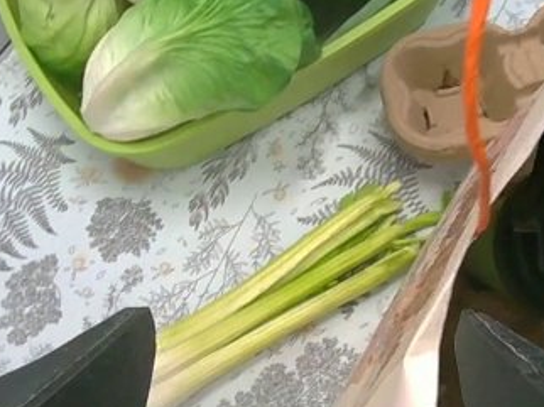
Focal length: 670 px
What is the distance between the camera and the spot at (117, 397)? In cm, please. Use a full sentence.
The distance from the camera to the spot at (117, 397) comes out to 12.4 cm.
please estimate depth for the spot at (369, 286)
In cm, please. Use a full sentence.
The spot at (369, 286) lies at roughly 47.4 cm from the camera.
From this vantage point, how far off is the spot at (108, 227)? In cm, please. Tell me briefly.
The spot at (108, 227) is at a depth of 54.8 cm.
